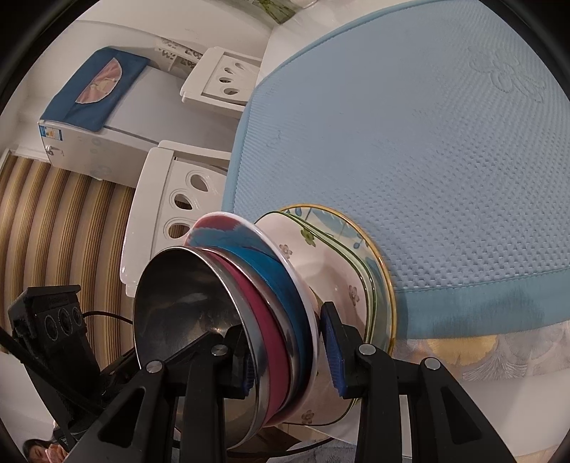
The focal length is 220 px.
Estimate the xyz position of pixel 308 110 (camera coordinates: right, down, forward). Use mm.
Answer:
(31, -201, 263)

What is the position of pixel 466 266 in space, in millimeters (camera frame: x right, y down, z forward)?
(130, 10, 119)

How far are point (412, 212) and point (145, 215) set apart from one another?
0.441m

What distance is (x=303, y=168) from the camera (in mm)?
251

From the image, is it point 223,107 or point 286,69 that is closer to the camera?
point 286,69

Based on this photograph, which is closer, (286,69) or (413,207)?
(413,207)

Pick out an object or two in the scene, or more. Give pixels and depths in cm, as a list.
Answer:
- blue bowl (285, 281): 11.3 cm
- floral bowl (341, 285): 16.3 cm
- magenta bowl (270, 320): 9.7 cm
- gold-rimmed plate (377, 256): 14.8 cm

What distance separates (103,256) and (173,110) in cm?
95.7

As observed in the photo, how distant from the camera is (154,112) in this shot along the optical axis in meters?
0.747

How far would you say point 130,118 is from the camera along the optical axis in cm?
66.1

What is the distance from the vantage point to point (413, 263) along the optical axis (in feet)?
0.492

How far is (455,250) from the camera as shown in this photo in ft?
0.417

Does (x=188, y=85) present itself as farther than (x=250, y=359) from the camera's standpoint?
Yes

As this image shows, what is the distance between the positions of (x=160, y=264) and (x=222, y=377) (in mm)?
95

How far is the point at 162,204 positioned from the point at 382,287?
0.433 metres

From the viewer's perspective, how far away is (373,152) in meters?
0.187

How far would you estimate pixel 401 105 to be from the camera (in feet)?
0.546

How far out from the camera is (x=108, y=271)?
3.407 feet
